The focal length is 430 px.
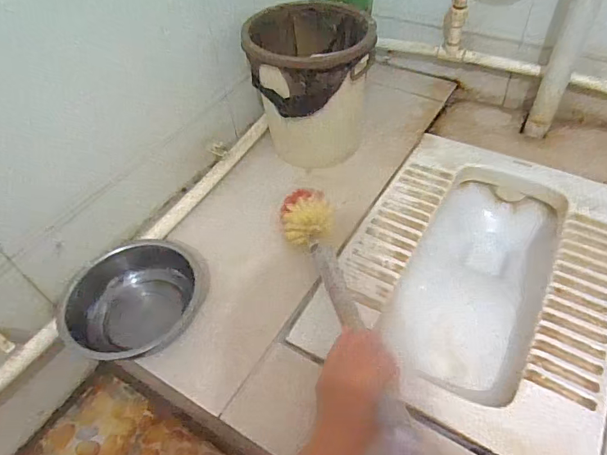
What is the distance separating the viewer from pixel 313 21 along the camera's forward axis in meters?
0.82

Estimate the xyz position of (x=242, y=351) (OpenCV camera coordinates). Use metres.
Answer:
(-0.084, 0.172, 0.614)

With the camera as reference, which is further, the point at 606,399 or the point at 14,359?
the point at 14,359

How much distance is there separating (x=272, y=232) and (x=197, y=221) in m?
0.13

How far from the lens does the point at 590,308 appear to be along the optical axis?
0.60 metres

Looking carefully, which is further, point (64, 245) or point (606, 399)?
point (64, 245)

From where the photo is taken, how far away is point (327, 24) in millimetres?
808

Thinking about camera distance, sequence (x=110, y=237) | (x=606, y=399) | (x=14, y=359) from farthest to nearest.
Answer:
1. (x=110, y=237)
2. (x=14, y=359)
3. (x=606, y=399)

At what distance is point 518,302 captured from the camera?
0.71 meters

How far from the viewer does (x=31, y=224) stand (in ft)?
2.04

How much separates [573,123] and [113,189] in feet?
3.08

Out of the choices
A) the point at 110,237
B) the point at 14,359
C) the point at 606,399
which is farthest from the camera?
the point at 110,237

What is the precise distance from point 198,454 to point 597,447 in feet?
1.88

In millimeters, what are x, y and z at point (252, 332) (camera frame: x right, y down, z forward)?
(-72, 151, 631)

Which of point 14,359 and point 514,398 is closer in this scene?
point 514,398

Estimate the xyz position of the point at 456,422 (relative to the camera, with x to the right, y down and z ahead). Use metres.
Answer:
(0.189, 0.241, 0.526)

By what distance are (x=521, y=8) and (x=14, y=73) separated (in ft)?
2.96

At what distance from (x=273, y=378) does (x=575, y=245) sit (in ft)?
1.73

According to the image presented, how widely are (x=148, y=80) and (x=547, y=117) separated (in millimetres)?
783

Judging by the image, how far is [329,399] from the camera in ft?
1.52

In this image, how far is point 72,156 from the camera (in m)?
0.65

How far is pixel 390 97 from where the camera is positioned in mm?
987

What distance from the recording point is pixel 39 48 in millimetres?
580
